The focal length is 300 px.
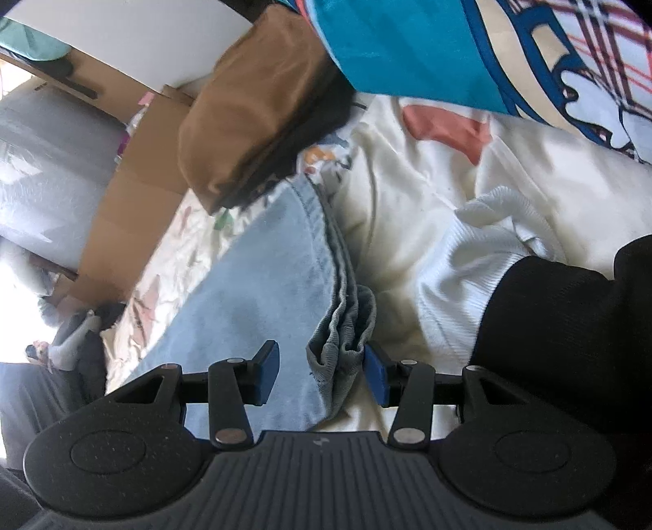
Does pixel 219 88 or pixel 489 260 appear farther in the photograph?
pixel 219 88

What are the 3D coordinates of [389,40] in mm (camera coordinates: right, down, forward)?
(38, -153, 147)

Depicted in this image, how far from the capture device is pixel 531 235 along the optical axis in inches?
4.79

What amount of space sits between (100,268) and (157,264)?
407 millimetres

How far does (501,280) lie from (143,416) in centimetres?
14.8

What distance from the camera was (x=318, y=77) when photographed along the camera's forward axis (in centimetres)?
25.9

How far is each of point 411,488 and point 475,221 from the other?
0.417 ft

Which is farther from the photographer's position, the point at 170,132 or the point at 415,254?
the point at 170,132

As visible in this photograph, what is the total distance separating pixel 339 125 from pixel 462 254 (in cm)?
22.9

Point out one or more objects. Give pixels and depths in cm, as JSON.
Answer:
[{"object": "white knit", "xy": [469, 253], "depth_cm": 13.3}, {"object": "black sleeve", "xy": [562, 326], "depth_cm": 9.6}]

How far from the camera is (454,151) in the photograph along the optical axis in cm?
18.4

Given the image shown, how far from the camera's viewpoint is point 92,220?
70.6 centimetres

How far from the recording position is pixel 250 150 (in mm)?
309

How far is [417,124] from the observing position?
222 mm

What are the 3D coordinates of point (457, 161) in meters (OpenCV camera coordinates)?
(0.086, -0.079, 0.179)

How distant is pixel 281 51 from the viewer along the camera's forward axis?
0.997ft

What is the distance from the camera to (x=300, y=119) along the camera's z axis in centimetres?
29.2

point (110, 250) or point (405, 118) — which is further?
point (110, 250)
